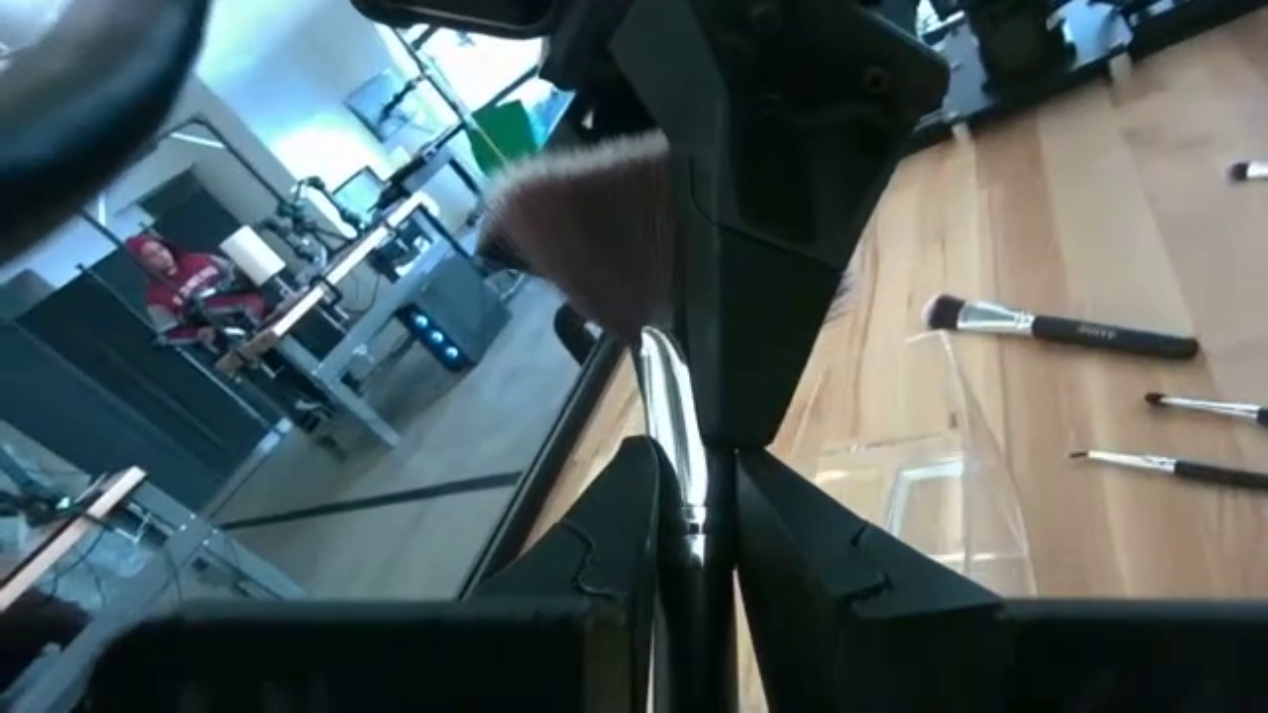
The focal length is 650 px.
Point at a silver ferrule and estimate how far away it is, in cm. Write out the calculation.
Pixel: (983, 315)
Opposite edges: (960, 315), (1033, 320)
Span in the image = sqrt((1033 - 960)^2 + (320 - 315)^2) = 73 px
Physical span: about 4.1 cm
Distance = focal length * physical span / span in the image = 650 * 4.1 / 73 = 36.5 cm
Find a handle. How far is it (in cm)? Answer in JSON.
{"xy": [1062, 329], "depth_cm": 31.8}
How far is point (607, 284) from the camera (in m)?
0.122
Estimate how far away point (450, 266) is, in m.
3.616
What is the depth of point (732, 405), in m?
0.109
